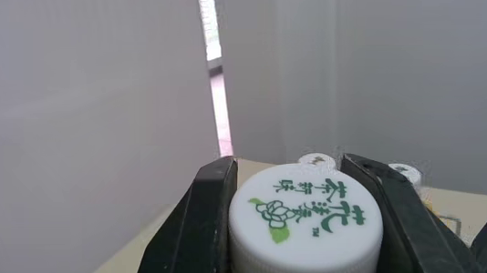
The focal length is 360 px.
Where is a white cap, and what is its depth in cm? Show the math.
Pixel: (306, 222)
Endpoints: (230, 246), (379, 246)
Apparent span = 379 − 230 = 149 px
Physical span ≈ 2.7 cm
Depth = focal length × physical span ÷ apparent span = 360 × 2.7 ÷ 149 = 6.5 cm
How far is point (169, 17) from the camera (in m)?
0.810
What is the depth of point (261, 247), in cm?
6.3
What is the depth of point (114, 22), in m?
0.692
